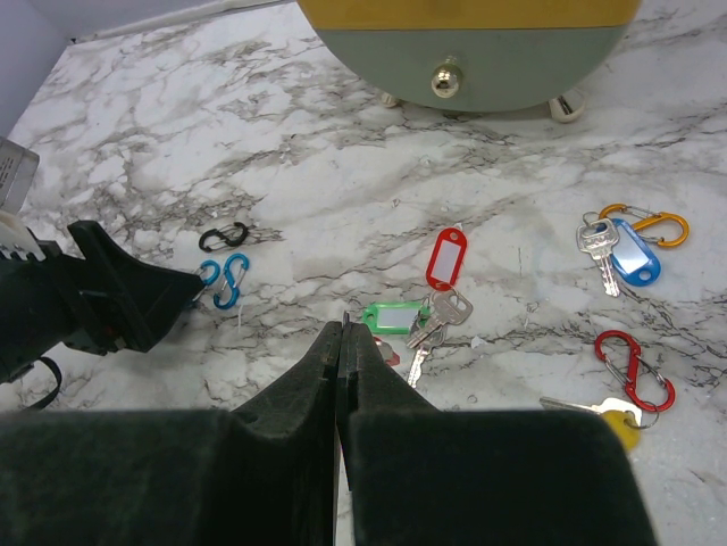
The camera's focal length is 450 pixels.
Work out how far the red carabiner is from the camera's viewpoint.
25.1 centimetres
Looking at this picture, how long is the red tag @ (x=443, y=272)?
4.8 centimetres
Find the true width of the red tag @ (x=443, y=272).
2.3 centimetres
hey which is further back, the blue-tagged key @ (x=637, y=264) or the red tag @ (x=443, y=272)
the red tag
